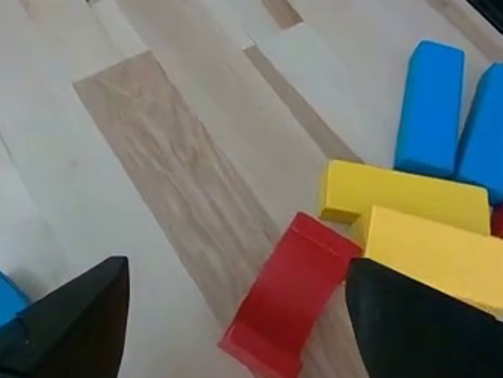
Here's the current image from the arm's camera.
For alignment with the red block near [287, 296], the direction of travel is right.
